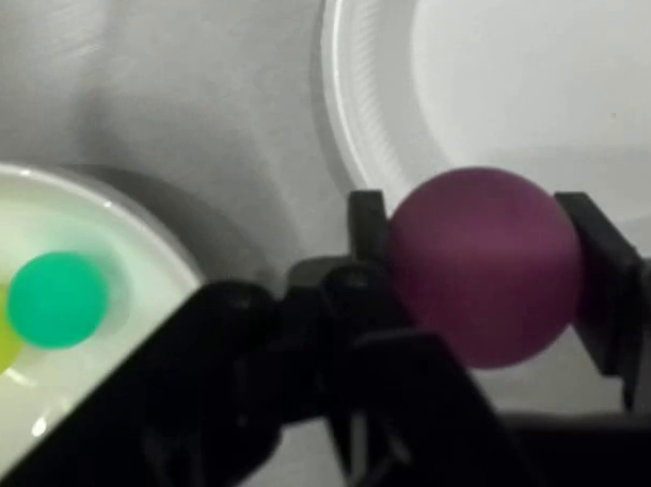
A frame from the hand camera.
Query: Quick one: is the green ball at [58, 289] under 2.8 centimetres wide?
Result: No
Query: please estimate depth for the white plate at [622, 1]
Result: 31.3 centimetres
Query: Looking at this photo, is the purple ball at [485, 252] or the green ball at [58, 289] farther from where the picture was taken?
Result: The green ball
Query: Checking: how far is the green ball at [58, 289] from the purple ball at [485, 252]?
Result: 22.1 centimetres
